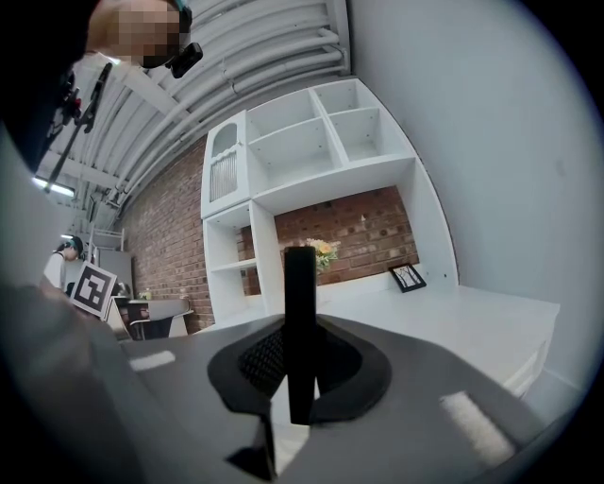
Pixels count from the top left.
(1) Judging by depth only, is point x=225, y=215 nearer to the viewer than point x=245, y=218? (Y/N)
Solution: Y.
(2) Estimate the distance between the camera and point x=298, y=228. Report lengths in cm. Just the number.
Solution: 81.1
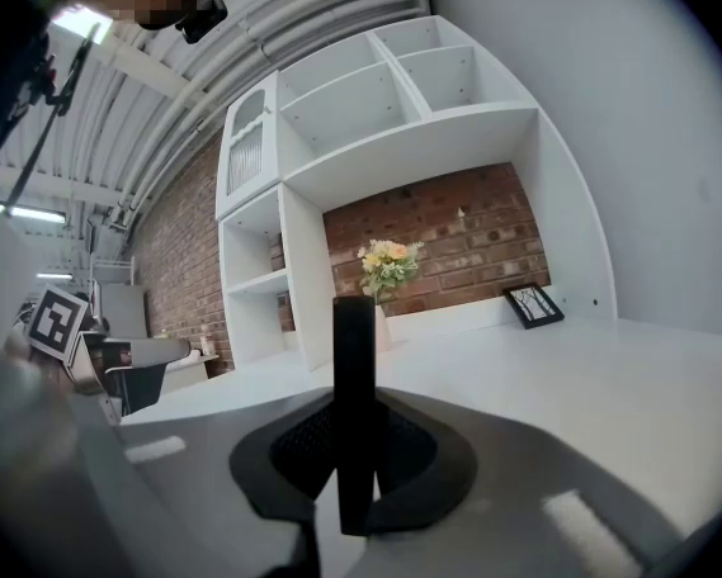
(3) Judging by depth only, is point x=270, y=325 nearer to the viewer than point x=510, y=295? (Y/N)
Solution: N.
(4) Estimate the distance between the camera and point x=279, y=264. Report lengths in cm. Just the number.
Solution: 81.5
